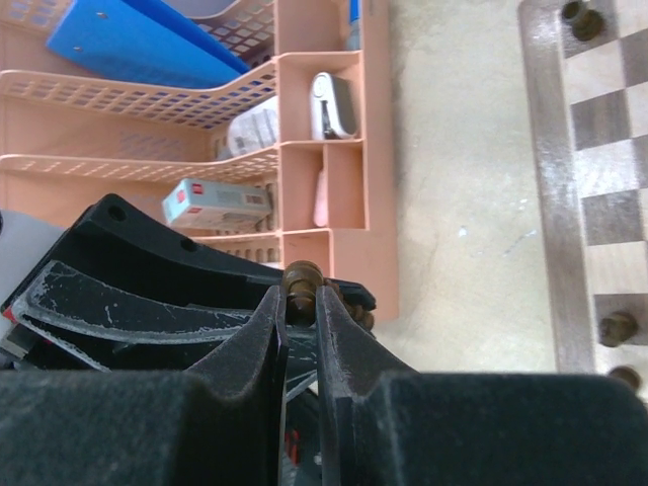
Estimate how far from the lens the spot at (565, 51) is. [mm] 291 mm
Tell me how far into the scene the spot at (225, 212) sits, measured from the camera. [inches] 19.6 in
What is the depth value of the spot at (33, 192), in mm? 476 mm
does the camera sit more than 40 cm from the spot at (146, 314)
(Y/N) N
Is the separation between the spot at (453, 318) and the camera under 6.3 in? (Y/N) N
